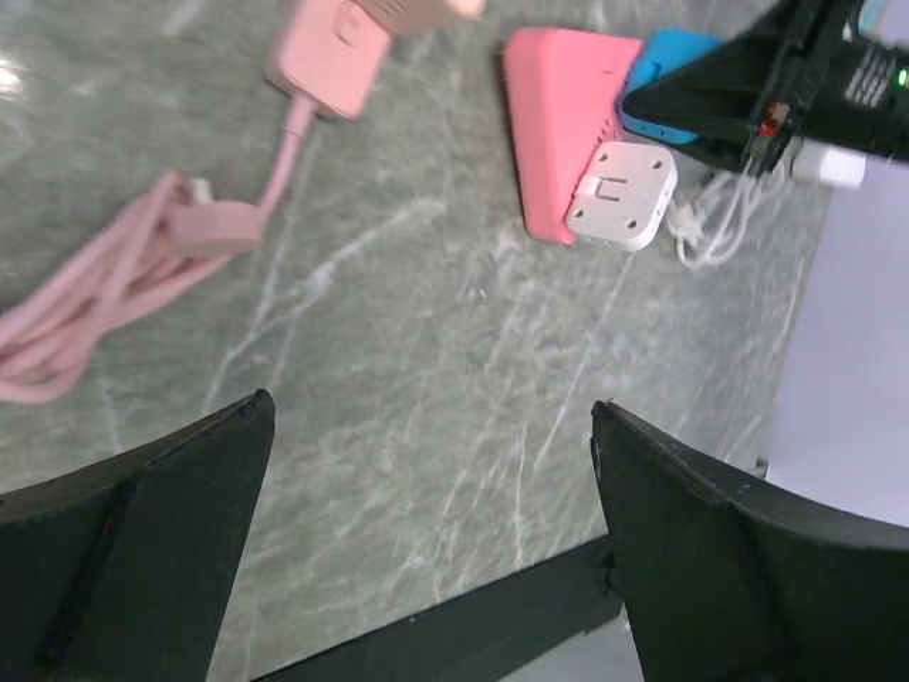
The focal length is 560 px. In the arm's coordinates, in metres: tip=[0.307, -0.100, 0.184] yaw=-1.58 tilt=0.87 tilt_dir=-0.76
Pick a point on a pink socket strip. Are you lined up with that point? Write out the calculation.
Pink socket strip: at (165, 242)
Going straight down, the gripper lands at: (225, 301)
Error right in the image ~ -0.031 m
Error up in the image ~ 0.035 m
Image right, in the arm's axes = (cos(yaw), sin(yaw)) = (cos(-1.58), sin(-1.58)) = (-0.009, -1.000)
Image up, in the arm's axes = (-sin(yaw), cos(yaw)) = (1.000, -0.009)
Move = error right * image right + error up * image up = -0.031 * (-0.009, -1.000) + 0.035 * (1.000, -0.009) = (0.035, 0.031) m
Target = tip + move = (0.307, -0.100) + (0.035, 0.031) = (0.342, -0.069) m
Length of the move = sqrt(0.035**2 + 0.031**2) = 0.047 m
Lined up (within 0.02 m)? 0.047 >= 0.02, so no
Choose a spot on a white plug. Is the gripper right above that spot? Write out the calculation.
White plug: at (627, 188)
Going straight down, the gripper lands at: (225, 301)
Error right in the image ~ 0.223 m
Error up in the image ~ 0.056 m
Image right, in the arm's axes = (cos(yaw), sin(yaw)) = (cos(-1.58), sin(-1.58)) = (-0.009, -1.000)
Image up, in the arm's axes = (-sin(yaw), cos(yaw)) = (1.000, -0.009)
Move = error right * image right + error up * image up = 0.223 * (-0.009, -1.000) + 0.056 * (1.000, -0.009) = (0.054, -0.224) m
Target = tip + move = (0.307, -0.100) + (0.054, -0.224) = (0.361, -0.324) m
Length of the move = sqrt(0.054**2 + (-0.224)**2) = 0.230 m
Lined up (within 0.02 m)? 0.230 >= 0.02, so no
